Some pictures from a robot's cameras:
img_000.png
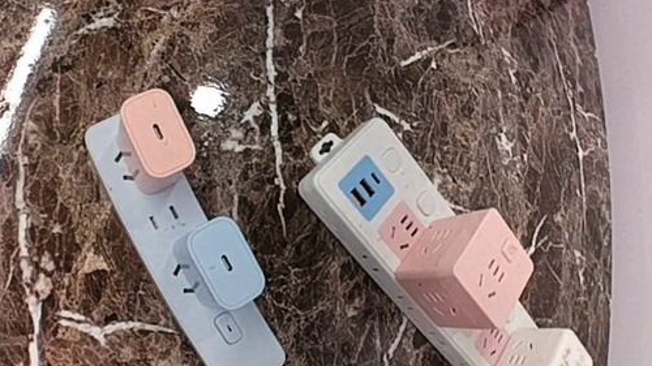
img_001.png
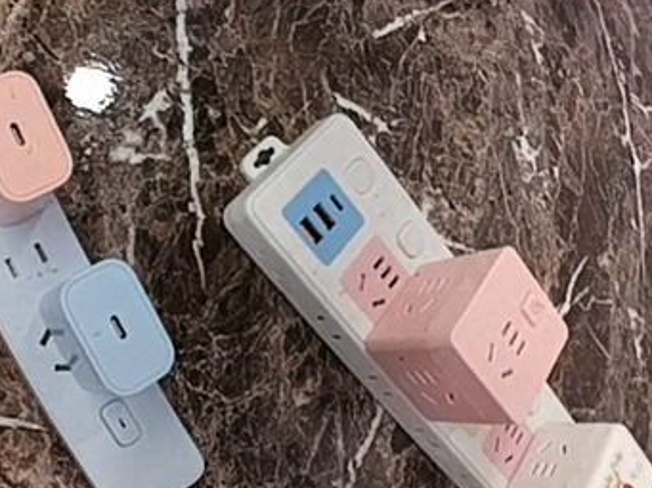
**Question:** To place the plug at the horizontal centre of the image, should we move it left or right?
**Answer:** Right.

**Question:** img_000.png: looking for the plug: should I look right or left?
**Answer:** Left.

